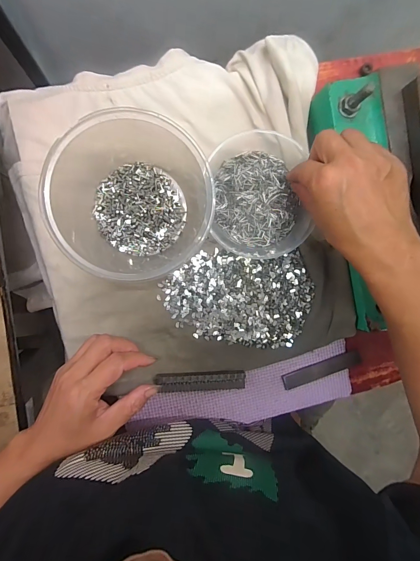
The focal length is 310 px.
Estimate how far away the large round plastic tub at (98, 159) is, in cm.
29.9
